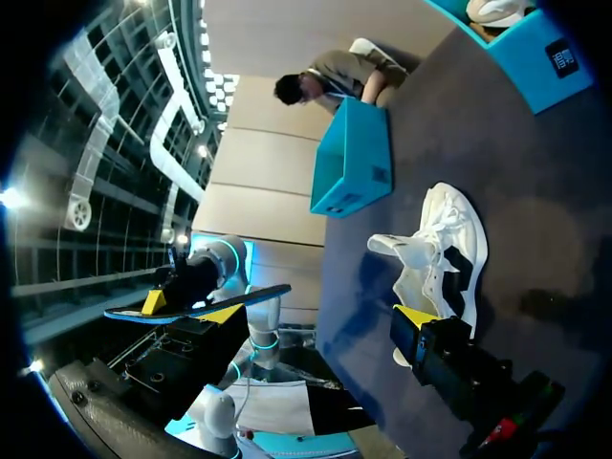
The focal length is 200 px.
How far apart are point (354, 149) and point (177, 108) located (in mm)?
5661

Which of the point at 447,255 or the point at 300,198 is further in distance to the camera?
the point at 300,198

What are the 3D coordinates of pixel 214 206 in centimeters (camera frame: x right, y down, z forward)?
(-114.9, -31.9, 197.9)

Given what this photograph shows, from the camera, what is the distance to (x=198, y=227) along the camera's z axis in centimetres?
181.4

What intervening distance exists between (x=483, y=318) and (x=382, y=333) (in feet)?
0.951

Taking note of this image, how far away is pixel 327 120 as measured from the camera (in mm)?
2483

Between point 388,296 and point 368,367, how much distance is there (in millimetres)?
224

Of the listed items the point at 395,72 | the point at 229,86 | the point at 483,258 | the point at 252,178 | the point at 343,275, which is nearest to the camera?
the point at 483,258

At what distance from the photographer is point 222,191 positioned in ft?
6.860

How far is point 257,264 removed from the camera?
6.373ft

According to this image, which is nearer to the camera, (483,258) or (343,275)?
(483,258)

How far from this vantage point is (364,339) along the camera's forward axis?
523 millimetres

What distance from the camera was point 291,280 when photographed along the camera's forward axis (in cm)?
204.4

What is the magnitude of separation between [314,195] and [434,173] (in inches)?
20.95

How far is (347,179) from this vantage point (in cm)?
46.9

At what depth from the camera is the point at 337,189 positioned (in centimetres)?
53.5

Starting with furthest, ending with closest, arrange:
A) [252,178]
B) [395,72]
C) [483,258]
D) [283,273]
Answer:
[252,178], [283,273], [395,72], [483,258]

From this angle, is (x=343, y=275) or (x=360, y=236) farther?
(x=343, y=275)

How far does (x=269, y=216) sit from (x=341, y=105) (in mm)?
1704

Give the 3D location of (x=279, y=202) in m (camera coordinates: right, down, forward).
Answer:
(-0.453, -0.373, 2.232)

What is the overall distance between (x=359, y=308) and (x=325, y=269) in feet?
1.320

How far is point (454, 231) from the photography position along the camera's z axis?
0.784ft

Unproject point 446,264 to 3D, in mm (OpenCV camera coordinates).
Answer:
(166, 38, 226)
